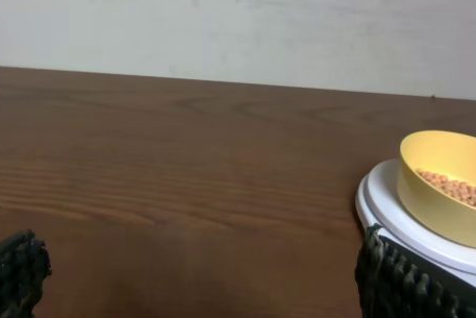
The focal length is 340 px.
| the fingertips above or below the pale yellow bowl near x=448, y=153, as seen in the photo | below |
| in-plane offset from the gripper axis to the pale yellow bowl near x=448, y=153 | right: 24 cm, then down: 9 cm |
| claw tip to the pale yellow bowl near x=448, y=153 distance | 33 cm |
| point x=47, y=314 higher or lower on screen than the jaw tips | lower |
